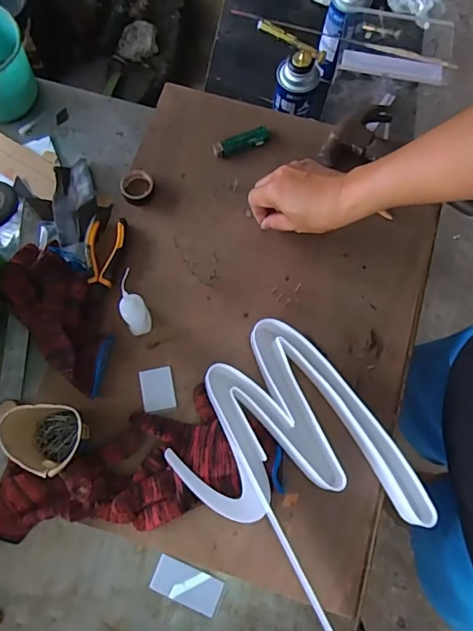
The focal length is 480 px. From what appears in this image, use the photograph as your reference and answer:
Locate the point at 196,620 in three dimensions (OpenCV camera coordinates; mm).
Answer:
(-45, 335, 533)

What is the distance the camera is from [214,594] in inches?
21.45

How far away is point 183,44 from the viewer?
58.36 inches

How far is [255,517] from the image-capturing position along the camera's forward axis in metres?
0.532

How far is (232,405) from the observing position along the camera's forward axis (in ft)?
1.795

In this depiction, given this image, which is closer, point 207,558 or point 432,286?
point 207,558

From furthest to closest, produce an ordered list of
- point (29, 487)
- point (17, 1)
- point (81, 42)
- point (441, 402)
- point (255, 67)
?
point (81, 42)
point (17, 1)
point (255, 67)
point (441, 402)
point (29, 487)

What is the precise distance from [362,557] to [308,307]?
29.3 cm

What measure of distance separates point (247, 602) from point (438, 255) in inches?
47.32

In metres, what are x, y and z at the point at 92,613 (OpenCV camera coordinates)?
(-0.161, 0.331, 0.535)

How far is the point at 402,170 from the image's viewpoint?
0.471 meters

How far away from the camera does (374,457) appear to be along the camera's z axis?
0.555 m

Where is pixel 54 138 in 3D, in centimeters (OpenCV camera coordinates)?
(-26.5, -25.6, 68.5)

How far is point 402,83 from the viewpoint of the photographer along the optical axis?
2.275ft

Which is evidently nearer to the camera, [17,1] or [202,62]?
[17,1]

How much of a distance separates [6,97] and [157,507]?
1.871 feet

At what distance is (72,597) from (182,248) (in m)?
0.431

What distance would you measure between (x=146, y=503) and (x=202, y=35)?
4.846ft

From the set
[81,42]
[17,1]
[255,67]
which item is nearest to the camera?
[255,67]

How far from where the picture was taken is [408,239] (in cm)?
65.5

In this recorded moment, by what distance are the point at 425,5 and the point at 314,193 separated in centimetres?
71.4

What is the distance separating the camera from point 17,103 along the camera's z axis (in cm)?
66.7

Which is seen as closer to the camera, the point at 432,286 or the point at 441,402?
the point at 441,402
